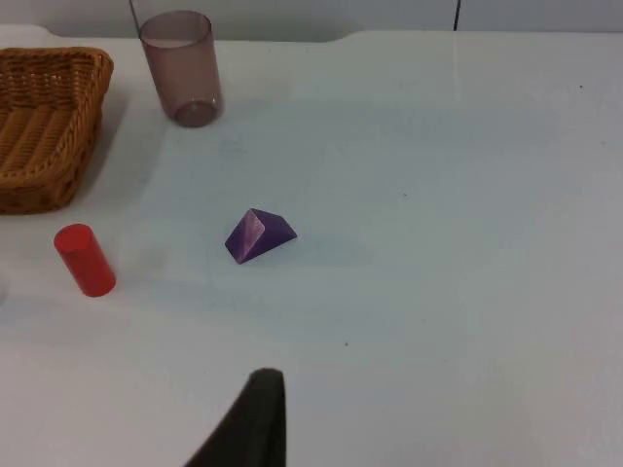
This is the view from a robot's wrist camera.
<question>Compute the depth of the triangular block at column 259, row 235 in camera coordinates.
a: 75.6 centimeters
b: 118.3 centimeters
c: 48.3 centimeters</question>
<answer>c: 48.3 centimeters</answer>
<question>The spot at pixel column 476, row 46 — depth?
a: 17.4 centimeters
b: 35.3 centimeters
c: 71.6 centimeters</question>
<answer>c: 71.6 centimeters</answer>
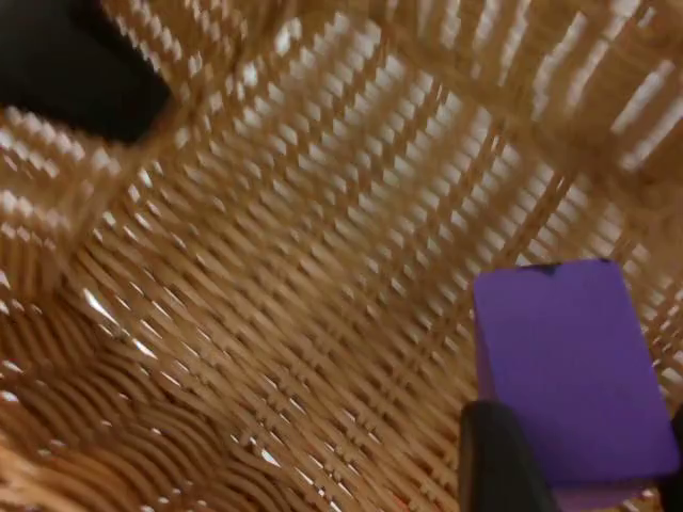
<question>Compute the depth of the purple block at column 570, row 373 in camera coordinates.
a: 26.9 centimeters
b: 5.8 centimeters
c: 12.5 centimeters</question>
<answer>c: 12.5 centimeters</answer>
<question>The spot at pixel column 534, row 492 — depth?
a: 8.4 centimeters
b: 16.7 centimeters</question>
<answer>a: 8.4 centimeters</answer>
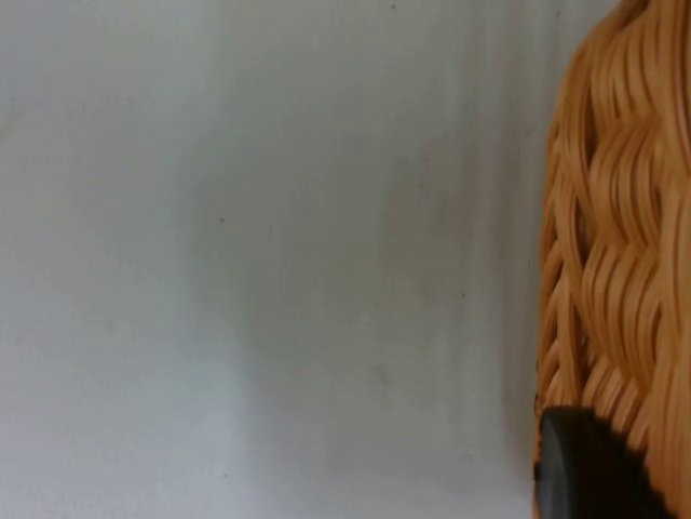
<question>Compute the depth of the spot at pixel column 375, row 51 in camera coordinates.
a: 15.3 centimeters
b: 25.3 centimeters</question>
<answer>a: 15.3 centimeters</answer>
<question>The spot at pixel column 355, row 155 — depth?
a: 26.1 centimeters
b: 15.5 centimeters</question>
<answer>b: 15.5 centimeters</answer>
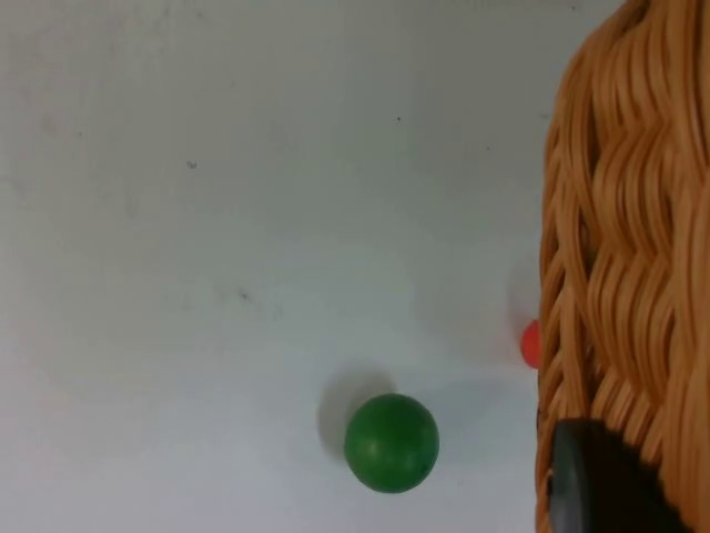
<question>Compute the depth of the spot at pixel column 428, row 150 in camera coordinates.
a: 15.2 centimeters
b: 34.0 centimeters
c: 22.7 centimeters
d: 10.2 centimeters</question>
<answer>b: 34.0 centimeters</answer>
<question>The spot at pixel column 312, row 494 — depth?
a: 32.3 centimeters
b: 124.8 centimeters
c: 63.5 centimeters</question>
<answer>a: 32.3 centimeters</answer>
